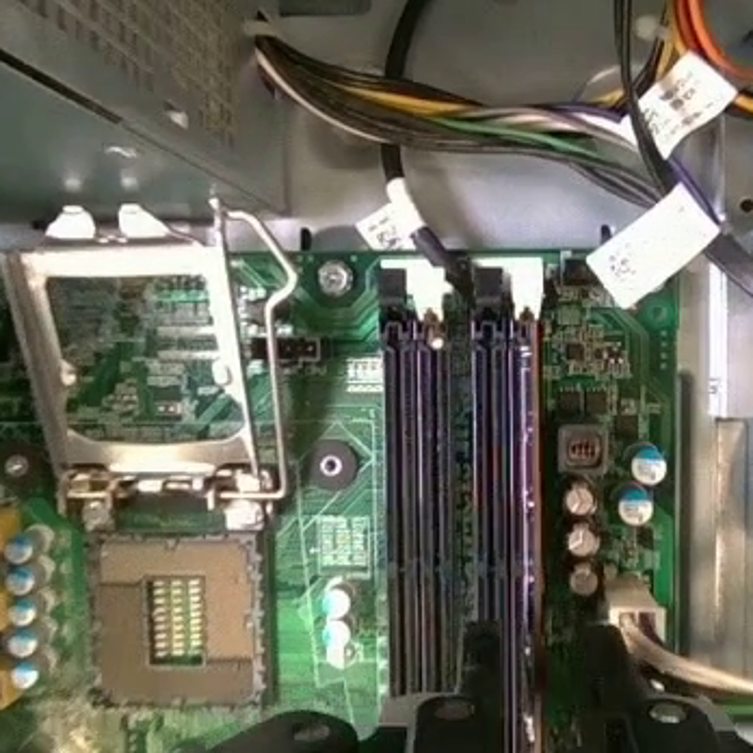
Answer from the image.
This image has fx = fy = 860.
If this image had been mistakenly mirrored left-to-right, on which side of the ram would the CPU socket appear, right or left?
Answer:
right
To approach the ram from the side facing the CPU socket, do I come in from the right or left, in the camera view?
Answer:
left
